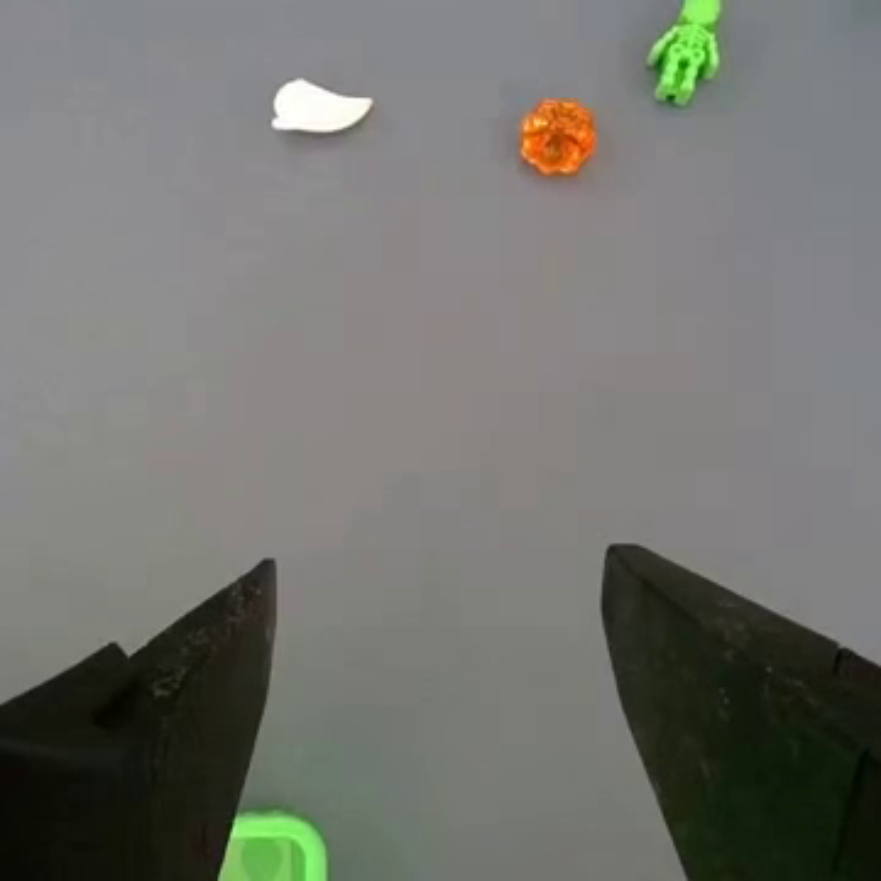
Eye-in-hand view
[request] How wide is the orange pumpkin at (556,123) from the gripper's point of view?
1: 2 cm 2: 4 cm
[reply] 1: 2 cm
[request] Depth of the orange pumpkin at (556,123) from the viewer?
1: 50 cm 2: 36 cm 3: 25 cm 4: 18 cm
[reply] 3: 25 cm
